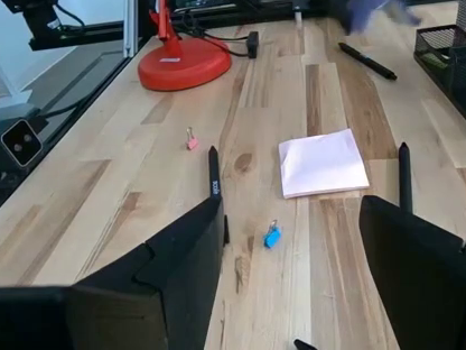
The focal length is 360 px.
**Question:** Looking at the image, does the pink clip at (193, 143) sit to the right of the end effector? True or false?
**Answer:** False

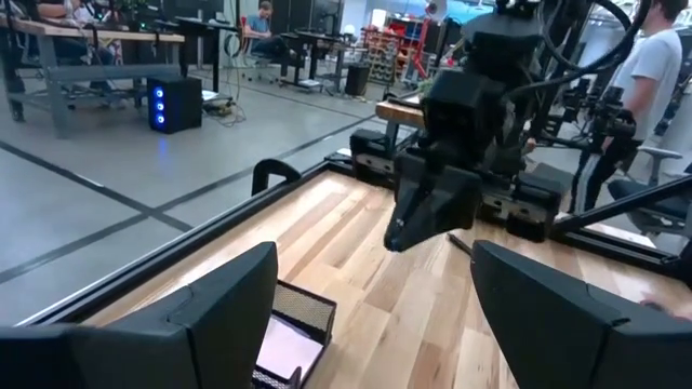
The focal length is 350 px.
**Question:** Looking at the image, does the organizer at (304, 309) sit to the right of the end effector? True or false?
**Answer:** False

